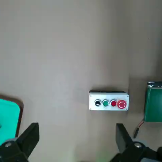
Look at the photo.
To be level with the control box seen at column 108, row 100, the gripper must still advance 39.7 centimetres.
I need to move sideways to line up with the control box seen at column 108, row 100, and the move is 10.2 centimetres to the right.
